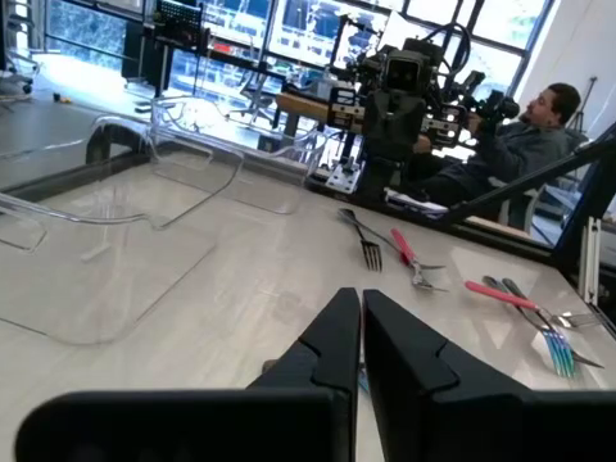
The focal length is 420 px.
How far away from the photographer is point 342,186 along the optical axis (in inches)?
30.58

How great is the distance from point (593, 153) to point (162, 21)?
141.17 inches

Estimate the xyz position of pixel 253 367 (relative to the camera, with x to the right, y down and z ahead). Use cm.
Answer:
(-4.6, 11.5, 34.9)

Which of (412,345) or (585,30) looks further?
(585,30)

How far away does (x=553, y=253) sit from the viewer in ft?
2.471

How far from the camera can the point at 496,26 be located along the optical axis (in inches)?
116.06

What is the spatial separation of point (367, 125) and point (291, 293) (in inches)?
11.05

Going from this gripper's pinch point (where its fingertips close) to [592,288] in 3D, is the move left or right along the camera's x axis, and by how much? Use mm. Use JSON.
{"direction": "right", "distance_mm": 443}

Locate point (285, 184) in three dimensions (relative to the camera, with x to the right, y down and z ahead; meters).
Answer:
(-0.041, -0.087, 0.774)

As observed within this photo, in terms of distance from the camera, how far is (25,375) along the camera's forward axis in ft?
0.995

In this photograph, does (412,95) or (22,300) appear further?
(412,95)

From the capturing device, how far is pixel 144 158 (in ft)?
2.402

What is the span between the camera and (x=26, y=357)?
319 mm

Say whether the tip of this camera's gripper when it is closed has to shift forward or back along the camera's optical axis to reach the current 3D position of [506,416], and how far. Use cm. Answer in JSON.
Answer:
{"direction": "back", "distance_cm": 7.1}

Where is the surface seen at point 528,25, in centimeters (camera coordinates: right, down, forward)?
(156.3, -146.2, 288.8)

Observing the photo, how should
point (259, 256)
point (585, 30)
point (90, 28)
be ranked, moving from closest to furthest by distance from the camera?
1. point (259, 256)
2. point (585, 30)
3. point (90, 28)

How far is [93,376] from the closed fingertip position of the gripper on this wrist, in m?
0.286

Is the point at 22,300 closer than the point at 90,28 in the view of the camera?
Yes

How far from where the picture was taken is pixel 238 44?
3.304 m

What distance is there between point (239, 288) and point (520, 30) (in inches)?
129.62

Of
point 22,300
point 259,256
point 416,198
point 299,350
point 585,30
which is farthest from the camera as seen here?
point 585,30

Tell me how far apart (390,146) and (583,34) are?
2970 millimetres

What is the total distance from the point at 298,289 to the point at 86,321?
214 mm

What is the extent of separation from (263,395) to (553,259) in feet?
2.800

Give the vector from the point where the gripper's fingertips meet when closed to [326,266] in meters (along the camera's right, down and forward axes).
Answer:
(0.011, 0.026, 0.437)

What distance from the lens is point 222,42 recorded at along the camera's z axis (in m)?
3.335

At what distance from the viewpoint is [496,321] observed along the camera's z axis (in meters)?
0.498
